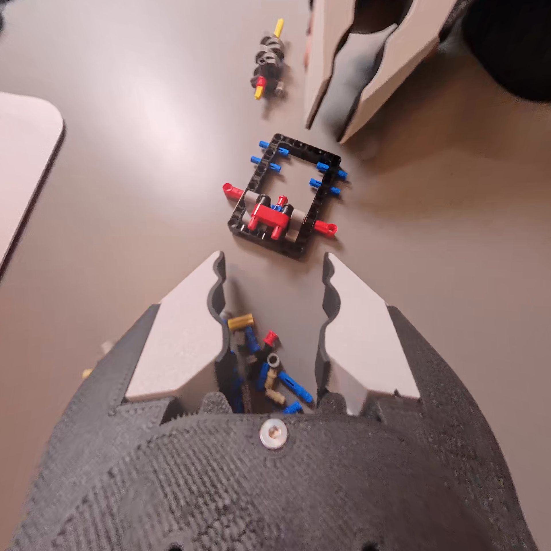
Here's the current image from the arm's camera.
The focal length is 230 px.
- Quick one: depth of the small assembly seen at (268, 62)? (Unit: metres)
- 0.179 metres.
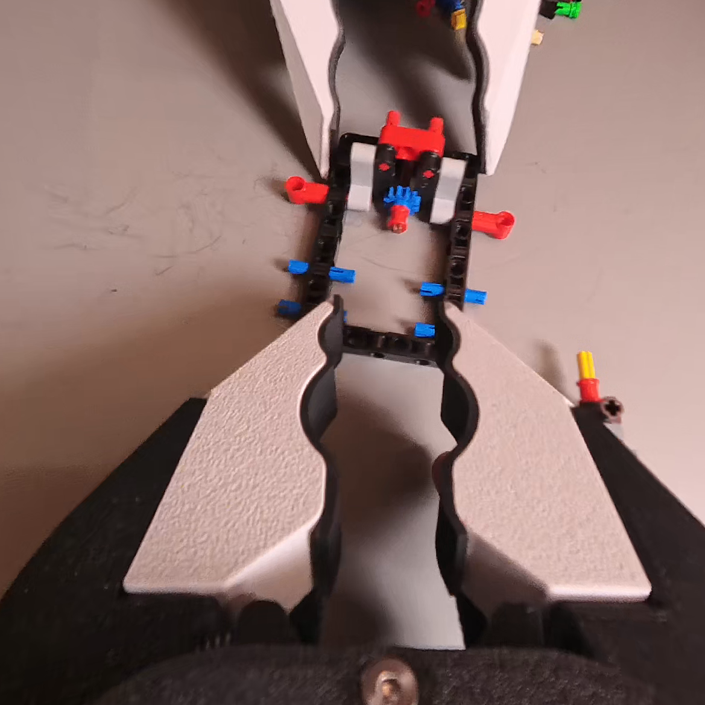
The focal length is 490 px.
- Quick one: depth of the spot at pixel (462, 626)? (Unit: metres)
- 0.142 metres.
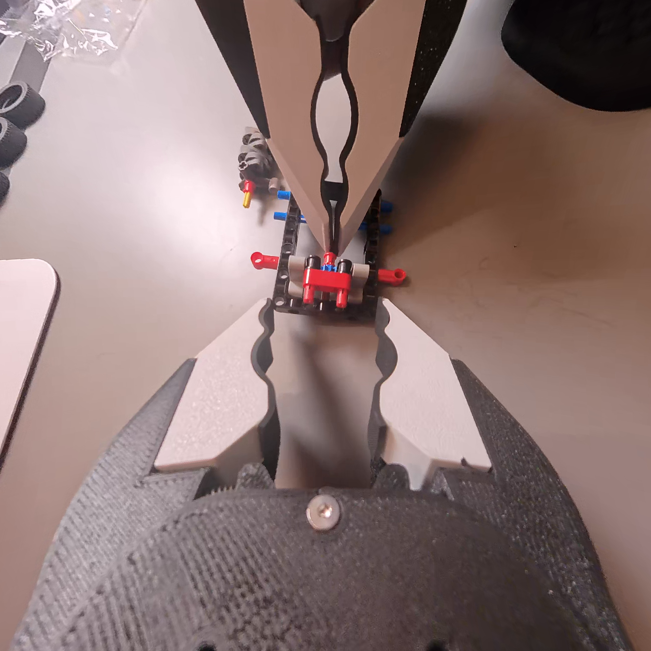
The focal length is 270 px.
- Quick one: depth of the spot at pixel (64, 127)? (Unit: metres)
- 0.256 metres.
